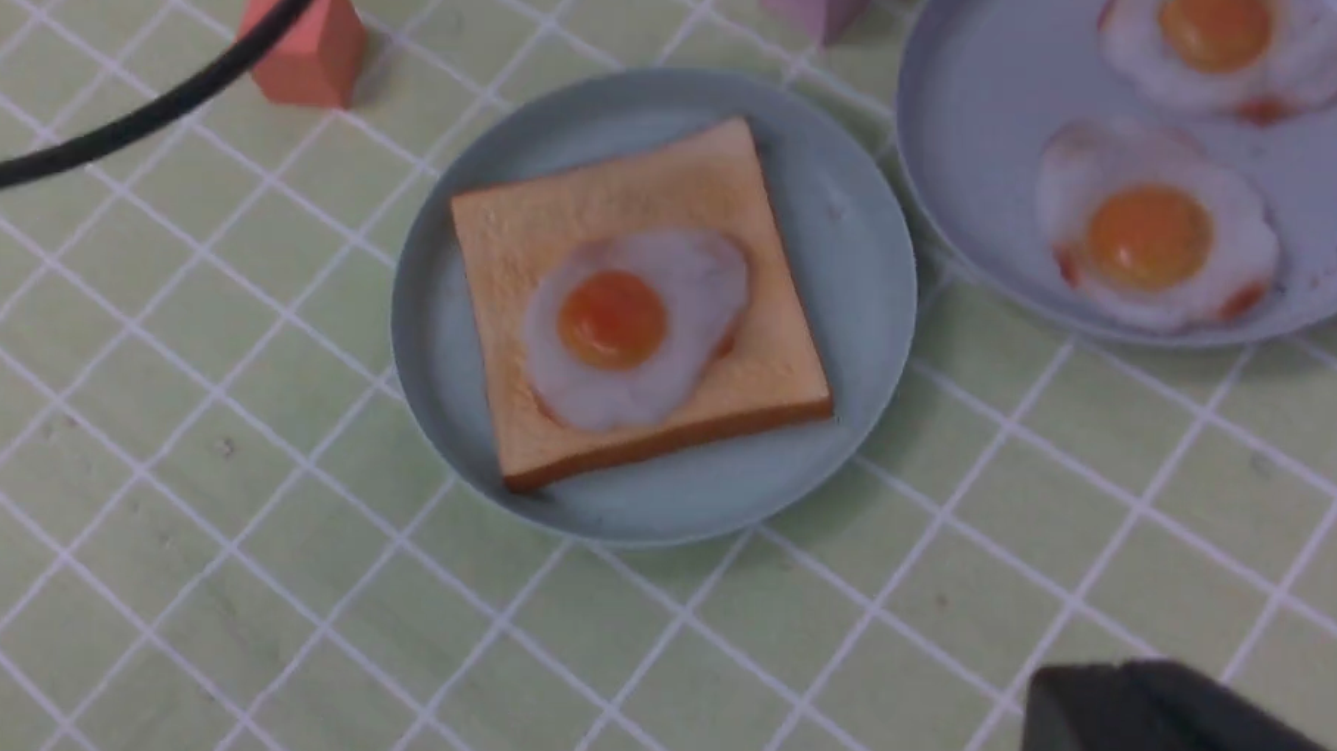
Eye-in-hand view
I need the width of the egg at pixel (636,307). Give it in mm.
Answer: 77
